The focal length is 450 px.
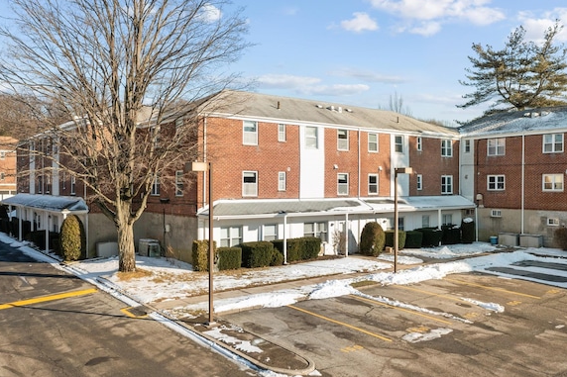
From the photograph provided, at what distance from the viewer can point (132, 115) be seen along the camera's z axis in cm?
2046

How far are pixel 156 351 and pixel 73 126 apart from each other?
53.0ft

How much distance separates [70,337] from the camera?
501 inches

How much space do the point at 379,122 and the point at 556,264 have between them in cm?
1460

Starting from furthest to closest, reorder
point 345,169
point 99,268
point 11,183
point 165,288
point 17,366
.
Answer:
point 11,183 → point 345,169 → point 99,268 → point 165,288 → point 17,366

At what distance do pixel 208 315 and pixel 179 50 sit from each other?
12.2 metres

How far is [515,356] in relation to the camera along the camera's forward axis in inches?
437

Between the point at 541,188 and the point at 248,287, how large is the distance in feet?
74.2

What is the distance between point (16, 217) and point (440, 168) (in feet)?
113

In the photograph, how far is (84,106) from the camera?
1898 cm

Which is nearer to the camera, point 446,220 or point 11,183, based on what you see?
point 446,220

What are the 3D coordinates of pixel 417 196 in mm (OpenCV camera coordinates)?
(9732, 573, 32273)

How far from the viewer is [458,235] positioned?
32.4 meters

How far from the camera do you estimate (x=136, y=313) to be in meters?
15.0

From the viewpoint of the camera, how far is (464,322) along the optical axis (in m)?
13.9

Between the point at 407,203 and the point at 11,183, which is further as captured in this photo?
the point at 11,183

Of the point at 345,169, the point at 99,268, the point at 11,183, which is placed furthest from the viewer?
the point at 11,183

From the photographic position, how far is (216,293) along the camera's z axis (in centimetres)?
1744

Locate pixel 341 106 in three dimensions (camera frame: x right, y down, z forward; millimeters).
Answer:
(4319, -6120, 33259)

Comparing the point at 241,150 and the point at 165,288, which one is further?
the point at 241,150

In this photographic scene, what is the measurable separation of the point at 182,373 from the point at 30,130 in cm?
1377

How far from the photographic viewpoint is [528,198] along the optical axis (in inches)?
1210

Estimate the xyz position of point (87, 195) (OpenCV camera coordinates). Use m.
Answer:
(-12.05, 0.43, 27.96)
